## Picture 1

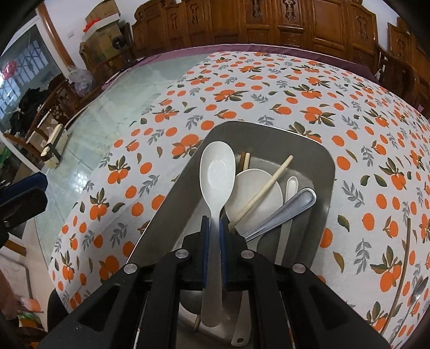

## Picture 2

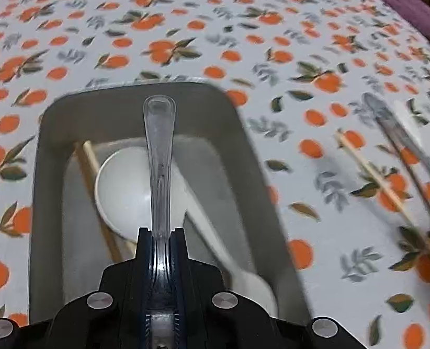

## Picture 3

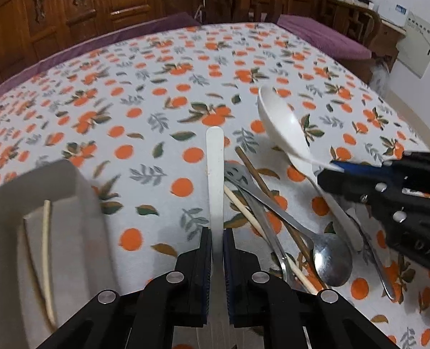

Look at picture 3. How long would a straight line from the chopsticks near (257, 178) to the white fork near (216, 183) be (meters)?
approx. 0.082 metres

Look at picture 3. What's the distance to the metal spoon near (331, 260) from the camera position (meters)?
approx. 0.162 metres

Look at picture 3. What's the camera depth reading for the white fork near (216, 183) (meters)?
approx. 0.139 metres

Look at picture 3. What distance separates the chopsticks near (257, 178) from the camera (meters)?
approx. 0.210 metres

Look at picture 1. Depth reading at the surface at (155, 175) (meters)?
approx. 0.219 metres

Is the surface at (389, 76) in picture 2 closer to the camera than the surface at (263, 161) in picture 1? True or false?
false

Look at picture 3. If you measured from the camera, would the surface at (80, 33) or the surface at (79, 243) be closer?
the surface at (79, 243)

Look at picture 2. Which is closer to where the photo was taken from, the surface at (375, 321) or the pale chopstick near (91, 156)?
the surface at (375, 321)

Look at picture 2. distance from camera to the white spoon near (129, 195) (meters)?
approx. 0.187 metres

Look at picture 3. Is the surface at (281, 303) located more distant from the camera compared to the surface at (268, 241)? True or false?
false

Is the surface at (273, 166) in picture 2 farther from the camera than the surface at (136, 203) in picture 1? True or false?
true

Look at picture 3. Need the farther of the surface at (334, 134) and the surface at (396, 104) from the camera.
the surface at (396, 104)

